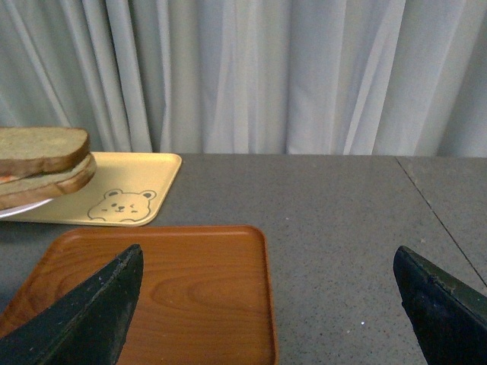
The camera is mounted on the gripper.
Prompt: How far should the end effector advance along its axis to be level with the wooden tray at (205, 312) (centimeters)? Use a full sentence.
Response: The remaining forward travel before the fingers are even with the wooden tray at (205, 312) is 15.2cm.

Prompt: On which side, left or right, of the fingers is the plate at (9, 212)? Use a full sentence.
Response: To line up with the plate at (9, 212), the gripper must shift left.

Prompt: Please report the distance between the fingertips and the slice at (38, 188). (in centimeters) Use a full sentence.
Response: The gap between the jaw tips and the slice at (38, 188) is about 38.8cm.

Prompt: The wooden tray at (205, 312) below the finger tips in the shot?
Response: Yes.

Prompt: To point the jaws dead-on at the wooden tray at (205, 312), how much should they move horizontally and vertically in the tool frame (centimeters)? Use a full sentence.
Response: In its own frame, the gripper should go toward the wooden tray at (205, 312) by 5.2cm left and 22.9cm down.

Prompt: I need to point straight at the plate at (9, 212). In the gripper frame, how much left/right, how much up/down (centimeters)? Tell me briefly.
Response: Shift 30.6cm left and 15.0cm down.

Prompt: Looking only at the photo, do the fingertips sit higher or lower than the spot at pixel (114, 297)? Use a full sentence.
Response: In the photo, the fingertips appear higher than the spot at pixel (114, 297).

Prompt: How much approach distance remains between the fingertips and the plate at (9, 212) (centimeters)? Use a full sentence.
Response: The approach depth from the fingertips to the plate at (9, 212) is about 23.6cm.

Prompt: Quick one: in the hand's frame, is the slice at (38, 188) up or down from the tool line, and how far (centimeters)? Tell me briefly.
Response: It's 12.3cm down in the gripper's frame.

